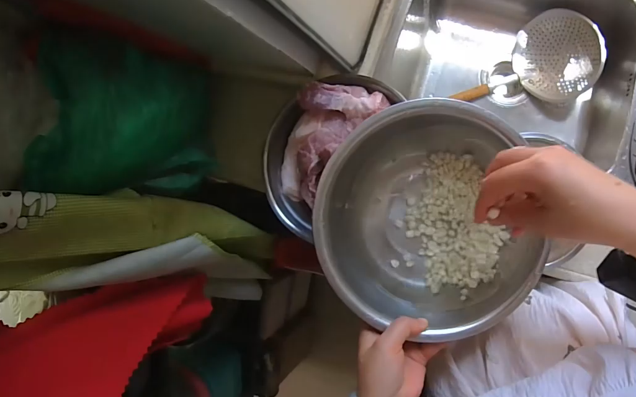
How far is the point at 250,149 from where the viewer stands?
1.980 feet

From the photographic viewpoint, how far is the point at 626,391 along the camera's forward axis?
0.663 feet

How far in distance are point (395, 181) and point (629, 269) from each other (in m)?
0.255

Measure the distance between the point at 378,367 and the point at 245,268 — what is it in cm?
36.1

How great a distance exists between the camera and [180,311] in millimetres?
485

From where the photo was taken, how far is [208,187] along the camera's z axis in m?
0.703

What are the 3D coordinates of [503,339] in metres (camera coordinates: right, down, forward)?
(0.179, 0.143, 0.329)

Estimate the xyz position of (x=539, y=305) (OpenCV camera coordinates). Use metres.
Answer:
(0.238, 0.119, 0.353)

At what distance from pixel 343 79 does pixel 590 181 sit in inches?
13.65

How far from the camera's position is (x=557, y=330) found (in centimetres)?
31.3

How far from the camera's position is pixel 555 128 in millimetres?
615

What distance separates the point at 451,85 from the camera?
67.7cm

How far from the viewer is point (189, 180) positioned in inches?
20.66

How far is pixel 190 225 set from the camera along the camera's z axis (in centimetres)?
47.7

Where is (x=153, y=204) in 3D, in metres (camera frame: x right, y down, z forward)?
(-0.200, 0.004, 0.426)
